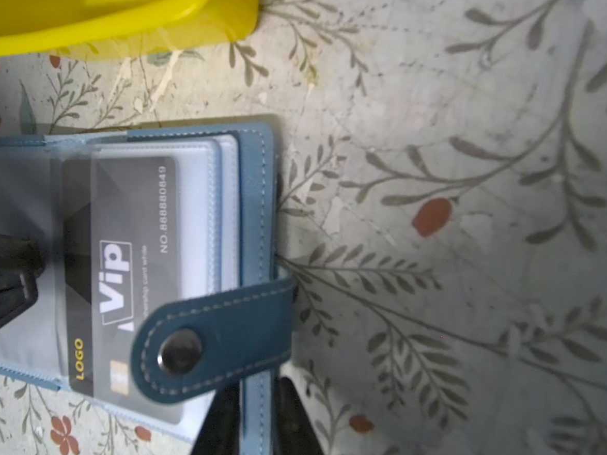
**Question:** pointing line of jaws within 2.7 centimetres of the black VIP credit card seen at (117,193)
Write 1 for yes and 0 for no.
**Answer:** 0

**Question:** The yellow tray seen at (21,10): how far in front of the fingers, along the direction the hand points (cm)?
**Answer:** about 6.8 centimetres

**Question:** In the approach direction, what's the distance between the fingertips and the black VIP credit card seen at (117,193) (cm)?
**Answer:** about 4.0 centimetres

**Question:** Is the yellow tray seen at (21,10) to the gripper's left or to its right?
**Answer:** left

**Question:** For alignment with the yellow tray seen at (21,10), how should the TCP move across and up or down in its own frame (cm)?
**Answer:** left by 8.1 centimetres and up by 8.9 centimetres

